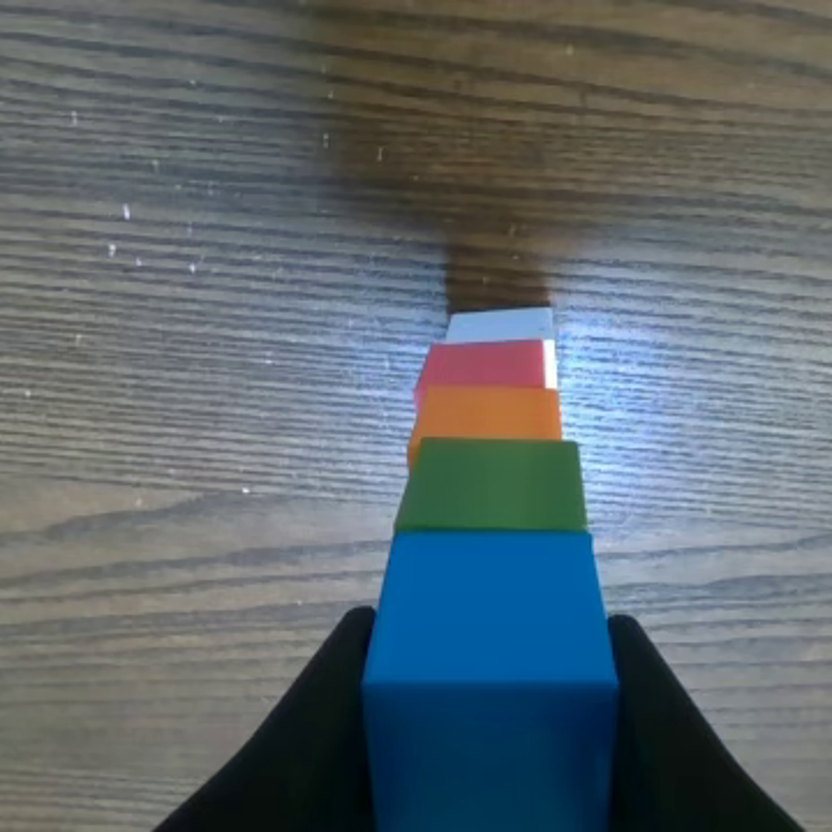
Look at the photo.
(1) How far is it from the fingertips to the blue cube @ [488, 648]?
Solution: 0.020 meters
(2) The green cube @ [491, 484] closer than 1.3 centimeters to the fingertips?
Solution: no
